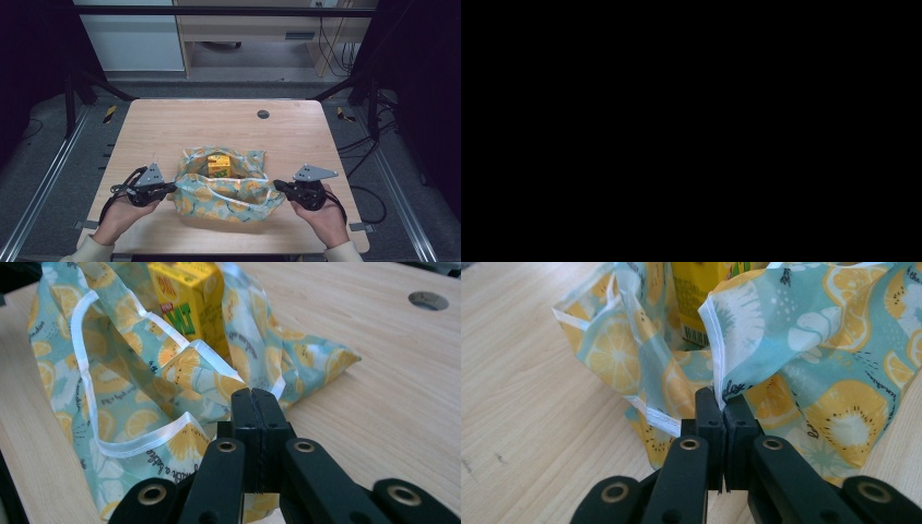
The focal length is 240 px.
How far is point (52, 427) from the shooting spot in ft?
0.799

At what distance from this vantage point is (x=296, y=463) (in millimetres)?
63

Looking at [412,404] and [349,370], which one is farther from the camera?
[349,370]

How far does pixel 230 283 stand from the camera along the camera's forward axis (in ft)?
0.663

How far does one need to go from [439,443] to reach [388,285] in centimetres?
26.9

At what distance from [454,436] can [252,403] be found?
0.731 ft

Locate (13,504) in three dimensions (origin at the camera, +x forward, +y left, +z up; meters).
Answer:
(0.198, 0.182, -0.093)

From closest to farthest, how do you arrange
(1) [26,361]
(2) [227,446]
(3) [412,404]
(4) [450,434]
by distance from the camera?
(2) [227,446] < (4) [450,434] < (3) [412,404] < (1) [26,361]

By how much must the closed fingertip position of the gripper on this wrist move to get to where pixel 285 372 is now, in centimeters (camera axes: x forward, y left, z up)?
(11.6, -4.5, 2.6)

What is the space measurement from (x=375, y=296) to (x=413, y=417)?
0.691 ft

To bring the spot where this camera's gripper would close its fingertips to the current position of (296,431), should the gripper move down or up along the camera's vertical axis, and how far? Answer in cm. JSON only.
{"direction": "down", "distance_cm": 3.0}

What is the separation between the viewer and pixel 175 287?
0.690 ft

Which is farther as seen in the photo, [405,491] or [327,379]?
[327,379]

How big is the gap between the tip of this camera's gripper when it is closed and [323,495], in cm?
6.4

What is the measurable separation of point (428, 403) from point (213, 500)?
0.271 m

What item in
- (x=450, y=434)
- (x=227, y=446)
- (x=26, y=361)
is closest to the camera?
(x=227, y=446)

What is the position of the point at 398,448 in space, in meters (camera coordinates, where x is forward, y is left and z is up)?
(0.207, -0.149, -0.049)

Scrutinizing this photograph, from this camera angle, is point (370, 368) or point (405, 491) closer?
point (405, 491)

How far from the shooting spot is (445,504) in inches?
7.05

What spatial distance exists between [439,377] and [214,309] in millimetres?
249

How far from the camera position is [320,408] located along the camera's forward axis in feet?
0.779

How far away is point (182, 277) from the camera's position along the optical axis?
202 mm

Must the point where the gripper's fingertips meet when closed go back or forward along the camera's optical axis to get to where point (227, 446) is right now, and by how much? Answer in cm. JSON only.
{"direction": "back", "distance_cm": 3.9}

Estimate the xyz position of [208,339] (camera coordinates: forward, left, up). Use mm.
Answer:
(243, 22, 55)

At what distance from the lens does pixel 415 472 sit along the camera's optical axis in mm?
194

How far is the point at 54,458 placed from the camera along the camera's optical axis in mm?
222

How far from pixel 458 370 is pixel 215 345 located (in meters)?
0.265
